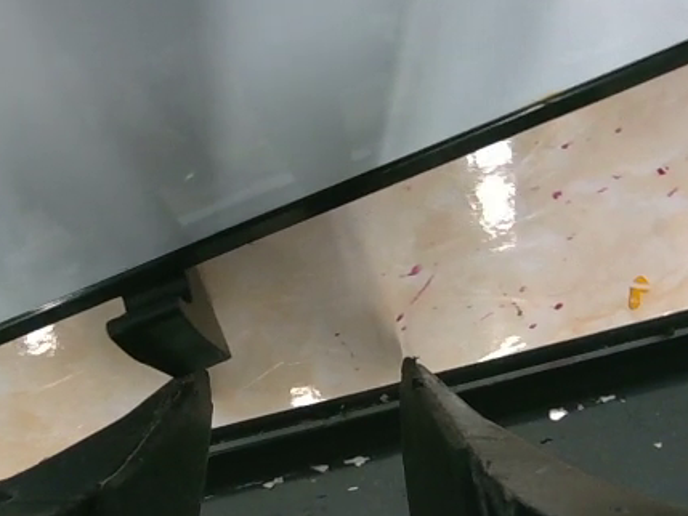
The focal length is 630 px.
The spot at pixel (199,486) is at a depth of 12.6 cm.
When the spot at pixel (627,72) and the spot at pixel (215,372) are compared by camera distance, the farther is the spot at pixel (215,372).
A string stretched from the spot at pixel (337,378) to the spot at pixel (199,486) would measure 4.4 cm.
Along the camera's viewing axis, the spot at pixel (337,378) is 15.4 cm out.
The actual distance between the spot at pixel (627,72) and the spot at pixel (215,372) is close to 10.5 cm.
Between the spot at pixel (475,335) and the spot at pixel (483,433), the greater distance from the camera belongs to the spot at pixel (475,335).
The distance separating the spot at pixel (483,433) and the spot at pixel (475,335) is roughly 5.8 cm.
